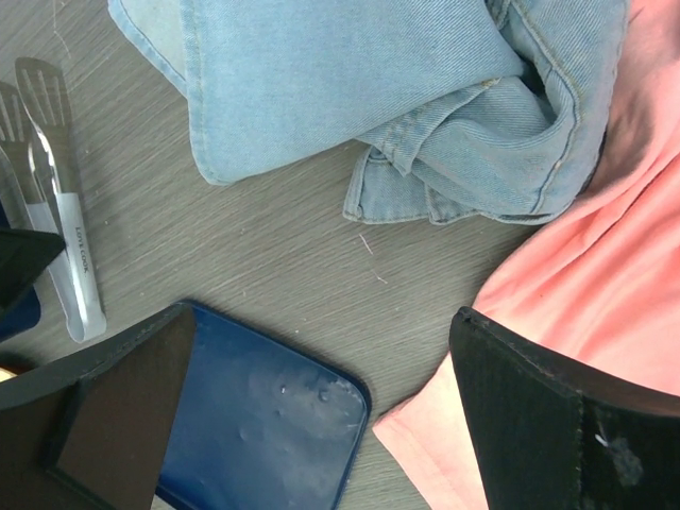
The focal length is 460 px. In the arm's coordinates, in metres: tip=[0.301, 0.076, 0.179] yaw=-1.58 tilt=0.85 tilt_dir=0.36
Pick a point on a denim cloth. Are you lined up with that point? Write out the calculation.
Denim cloth: pixel (465, 82)
Where the gripper would land if lowered vertically: (420, 265)
Offset right in the image ≈ 0.037 m
Offset up in the image ≈ 0.089 m
Image right, in the arm's axes = (cos(yaw), sin(yaw)) = (cos(-1.58), sin(-1.58)) = (-0.009, -1.000)
Image up, in the arm's axes = (-sin(yaw), cos(yaw)) = (1.000, -0.009)
Move = offset right × image right + offset up × image up = 0.037 × (-0.009, -1.000) + 0.089 × (1.000, -0.009) = (0.089, -0.038) m
Target = tip + move = (0.301, 0.076) + (0.089, -0.038) = (0.390, 0.038) m
Length of the move = √(0.089² + (-0.038)²) = 0.097 m
Lined up (within 0.02 m)? 0.097 ≥ 0.02, so no
